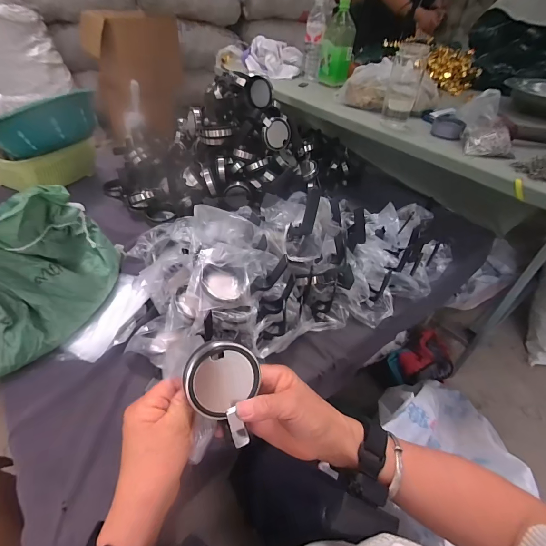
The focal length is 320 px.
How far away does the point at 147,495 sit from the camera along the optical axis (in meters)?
0.250

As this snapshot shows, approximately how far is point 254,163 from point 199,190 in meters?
0.143

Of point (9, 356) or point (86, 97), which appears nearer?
point (9, 356)

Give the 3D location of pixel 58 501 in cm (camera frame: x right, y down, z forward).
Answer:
(-23.3, 24.8, 34.6)

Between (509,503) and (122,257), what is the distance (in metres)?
0.660

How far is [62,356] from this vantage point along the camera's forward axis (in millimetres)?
476

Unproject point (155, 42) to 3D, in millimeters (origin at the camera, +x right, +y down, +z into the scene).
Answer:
(-636, -1245, 1722)

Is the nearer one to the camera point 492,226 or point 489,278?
point 492,226

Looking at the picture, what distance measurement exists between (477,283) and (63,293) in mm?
1241

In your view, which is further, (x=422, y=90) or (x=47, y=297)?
(x=422, y=90)

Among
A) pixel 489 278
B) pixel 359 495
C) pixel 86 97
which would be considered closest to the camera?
pixel 359 495

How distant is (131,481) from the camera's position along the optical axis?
255mm

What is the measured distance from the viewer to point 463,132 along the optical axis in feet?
2.249

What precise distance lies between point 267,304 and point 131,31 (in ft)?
6.268

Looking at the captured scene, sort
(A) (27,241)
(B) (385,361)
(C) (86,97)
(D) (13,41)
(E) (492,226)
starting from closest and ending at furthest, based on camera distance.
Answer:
(A) (27,241)
(C) (86,97)
(E) (492,226)
(B) (385,361)
(D) (13,41)

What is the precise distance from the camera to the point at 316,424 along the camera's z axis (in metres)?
0.298

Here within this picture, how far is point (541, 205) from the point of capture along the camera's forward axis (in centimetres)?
54.8

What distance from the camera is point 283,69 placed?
1042mm

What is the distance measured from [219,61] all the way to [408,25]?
889mm

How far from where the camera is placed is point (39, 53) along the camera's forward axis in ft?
5.652

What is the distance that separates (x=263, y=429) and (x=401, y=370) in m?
0.710

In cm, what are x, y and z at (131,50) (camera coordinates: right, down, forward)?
(-77.0, -121.0, 173.3)

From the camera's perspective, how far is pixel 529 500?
0.993ft
